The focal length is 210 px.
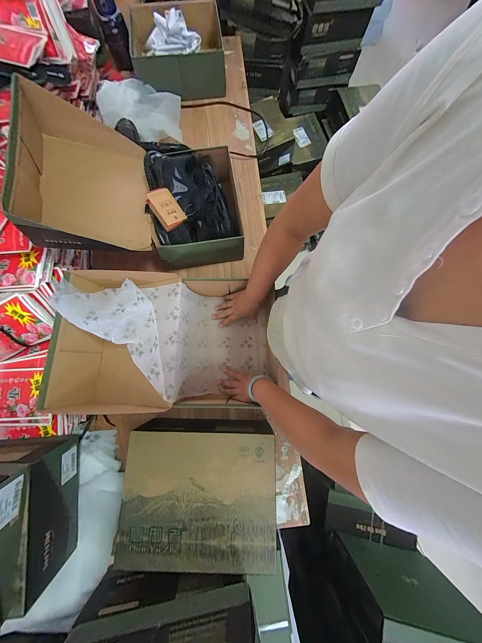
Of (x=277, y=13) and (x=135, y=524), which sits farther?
(x=277, y=13)

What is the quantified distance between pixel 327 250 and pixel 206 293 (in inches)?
17.90

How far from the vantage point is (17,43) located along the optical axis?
0.536m

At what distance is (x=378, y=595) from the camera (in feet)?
1.773

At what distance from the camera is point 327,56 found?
104.9 centimetres

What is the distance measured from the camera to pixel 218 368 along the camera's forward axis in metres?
0.626

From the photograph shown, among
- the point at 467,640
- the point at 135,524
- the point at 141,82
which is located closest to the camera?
the point at 135,524

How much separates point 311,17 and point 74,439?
1.815 m

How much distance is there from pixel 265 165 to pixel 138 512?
4.945 feet

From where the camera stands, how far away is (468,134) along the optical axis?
5.64 inches

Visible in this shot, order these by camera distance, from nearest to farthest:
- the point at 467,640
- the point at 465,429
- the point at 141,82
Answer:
1. the point at 465,429
2. the point at 467,640
3. the point at 141,82

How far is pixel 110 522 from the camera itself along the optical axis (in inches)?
20.21

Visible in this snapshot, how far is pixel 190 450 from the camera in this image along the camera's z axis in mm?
448

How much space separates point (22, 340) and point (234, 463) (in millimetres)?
594

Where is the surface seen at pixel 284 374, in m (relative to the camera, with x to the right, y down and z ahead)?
(0.126, 0.154, 0.599)

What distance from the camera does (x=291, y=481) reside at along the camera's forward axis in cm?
55.8

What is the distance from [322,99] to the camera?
3.990 feet

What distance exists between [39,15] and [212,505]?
52.42 inches

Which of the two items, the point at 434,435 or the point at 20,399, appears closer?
the point at 434,435

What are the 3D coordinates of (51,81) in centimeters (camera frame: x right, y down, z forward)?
(-51.9, -65.9, 56.8)

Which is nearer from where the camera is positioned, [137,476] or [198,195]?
[137,476]

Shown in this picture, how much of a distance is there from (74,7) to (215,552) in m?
1.673

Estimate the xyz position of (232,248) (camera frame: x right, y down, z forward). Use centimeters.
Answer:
(-2.7, -22.0, 62.5)
